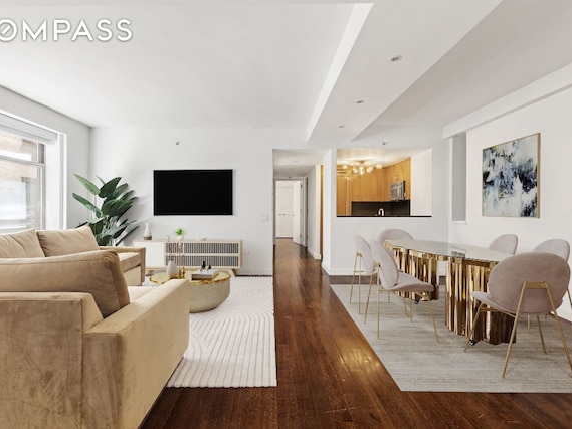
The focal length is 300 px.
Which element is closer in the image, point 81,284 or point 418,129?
point 81,284

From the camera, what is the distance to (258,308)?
3456 mm

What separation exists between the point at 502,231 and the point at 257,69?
3.84m

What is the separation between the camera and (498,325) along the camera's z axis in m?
2.61

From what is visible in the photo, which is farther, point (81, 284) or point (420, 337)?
point (420, 337)

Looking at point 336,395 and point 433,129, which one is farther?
point 433,129

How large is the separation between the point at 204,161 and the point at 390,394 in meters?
4.51

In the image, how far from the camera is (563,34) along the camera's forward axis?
256 centimetres

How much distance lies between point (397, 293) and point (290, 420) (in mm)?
2622

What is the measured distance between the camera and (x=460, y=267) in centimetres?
278

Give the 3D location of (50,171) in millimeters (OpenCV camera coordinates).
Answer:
(-3763, -690, 4690)

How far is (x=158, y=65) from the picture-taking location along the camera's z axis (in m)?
3.02

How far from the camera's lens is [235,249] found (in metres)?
5.06

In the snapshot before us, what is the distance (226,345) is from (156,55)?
2.71m

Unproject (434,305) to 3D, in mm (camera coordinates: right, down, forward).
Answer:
(1756, 1085, 3693)

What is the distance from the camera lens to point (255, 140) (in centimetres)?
536

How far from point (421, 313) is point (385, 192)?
5233 millimetres

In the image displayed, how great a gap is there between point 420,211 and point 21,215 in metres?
6.86

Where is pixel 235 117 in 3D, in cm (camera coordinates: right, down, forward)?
(-79, -152, 470)

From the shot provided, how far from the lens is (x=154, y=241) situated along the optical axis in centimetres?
498

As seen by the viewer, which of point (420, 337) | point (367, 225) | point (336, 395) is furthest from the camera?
point (367, 225)

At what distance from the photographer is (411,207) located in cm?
683

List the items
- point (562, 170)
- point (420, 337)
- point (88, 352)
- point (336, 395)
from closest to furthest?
1. point (88, 352)
2. point (336, 395)
3. point (420, 337)
4. point (562, 170)
